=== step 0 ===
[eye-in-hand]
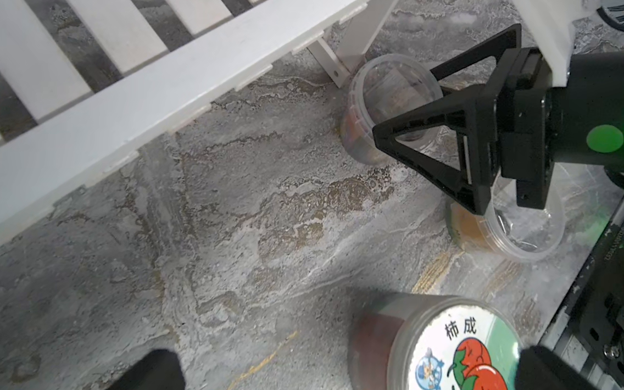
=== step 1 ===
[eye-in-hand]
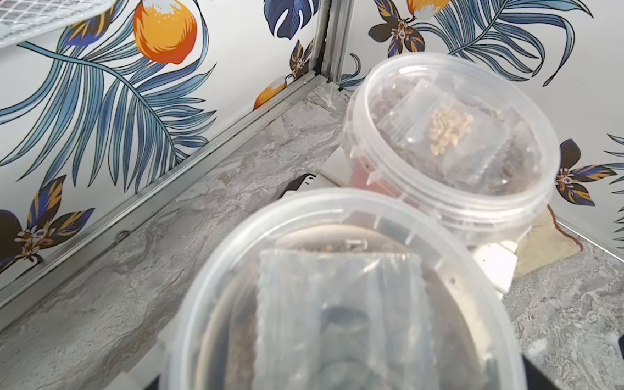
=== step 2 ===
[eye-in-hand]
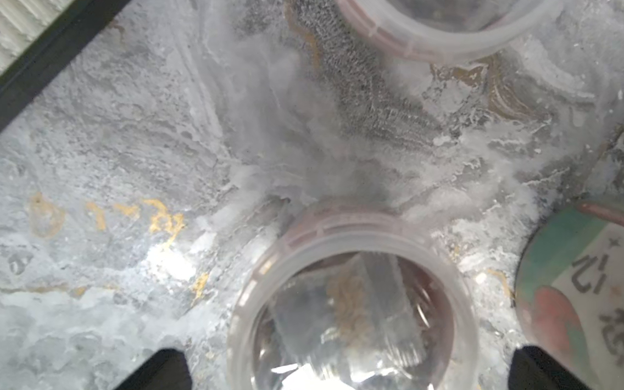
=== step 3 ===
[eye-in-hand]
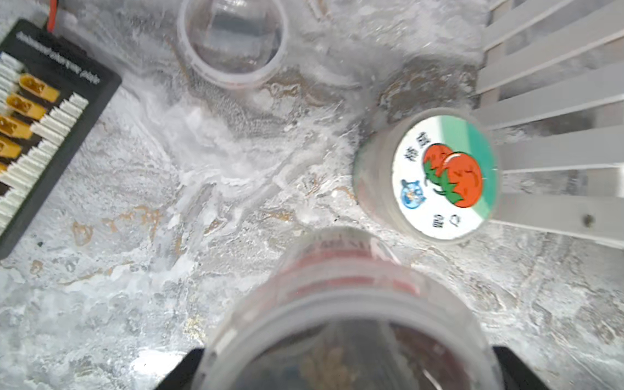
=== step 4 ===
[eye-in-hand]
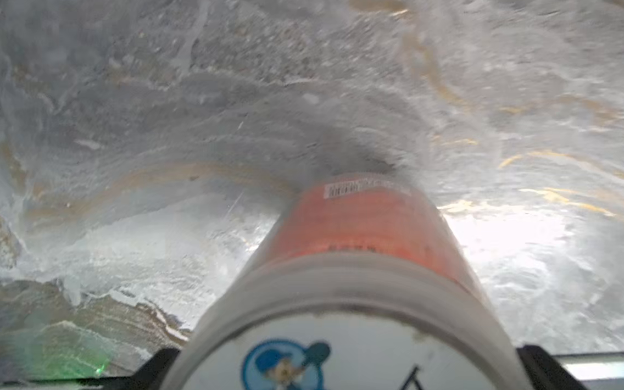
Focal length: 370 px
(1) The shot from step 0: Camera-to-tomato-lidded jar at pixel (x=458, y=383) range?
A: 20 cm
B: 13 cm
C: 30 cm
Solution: A
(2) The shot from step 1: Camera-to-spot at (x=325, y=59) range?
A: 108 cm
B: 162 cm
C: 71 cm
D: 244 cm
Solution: C
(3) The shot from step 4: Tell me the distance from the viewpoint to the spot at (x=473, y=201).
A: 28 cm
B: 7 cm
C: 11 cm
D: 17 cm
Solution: D
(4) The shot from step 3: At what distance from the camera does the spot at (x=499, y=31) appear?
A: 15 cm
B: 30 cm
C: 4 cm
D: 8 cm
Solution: B
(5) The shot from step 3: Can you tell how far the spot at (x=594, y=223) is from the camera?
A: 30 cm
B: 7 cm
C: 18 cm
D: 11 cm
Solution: C
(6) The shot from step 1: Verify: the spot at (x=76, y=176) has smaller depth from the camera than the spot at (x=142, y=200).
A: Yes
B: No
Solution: A
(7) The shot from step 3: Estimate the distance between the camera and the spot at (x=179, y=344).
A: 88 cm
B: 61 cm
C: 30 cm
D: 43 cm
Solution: C
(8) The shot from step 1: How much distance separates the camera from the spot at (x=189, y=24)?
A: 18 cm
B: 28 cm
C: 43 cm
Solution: C
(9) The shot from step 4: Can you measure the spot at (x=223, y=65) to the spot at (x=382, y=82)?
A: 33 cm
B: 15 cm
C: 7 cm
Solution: C
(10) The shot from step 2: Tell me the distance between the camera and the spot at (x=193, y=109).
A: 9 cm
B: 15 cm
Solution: B
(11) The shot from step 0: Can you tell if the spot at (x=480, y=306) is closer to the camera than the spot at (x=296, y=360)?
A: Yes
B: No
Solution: A
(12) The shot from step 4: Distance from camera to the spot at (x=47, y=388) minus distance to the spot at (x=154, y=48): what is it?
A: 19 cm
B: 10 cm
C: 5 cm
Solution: C
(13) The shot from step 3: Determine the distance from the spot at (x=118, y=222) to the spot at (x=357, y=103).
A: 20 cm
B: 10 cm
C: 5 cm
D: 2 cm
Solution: A
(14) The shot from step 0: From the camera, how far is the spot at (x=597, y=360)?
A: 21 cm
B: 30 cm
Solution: B
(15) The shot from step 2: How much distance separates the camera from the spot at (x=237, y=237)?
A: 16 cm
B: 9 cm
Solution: A
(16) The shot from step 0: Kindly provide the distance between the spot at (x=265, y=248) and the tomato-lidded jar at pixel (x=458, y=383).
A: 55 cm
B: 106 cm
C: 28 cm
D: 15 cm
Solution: D
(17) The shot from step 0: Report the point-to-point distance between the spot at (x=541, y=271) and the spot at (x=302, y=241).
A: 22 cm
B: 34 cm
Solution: A
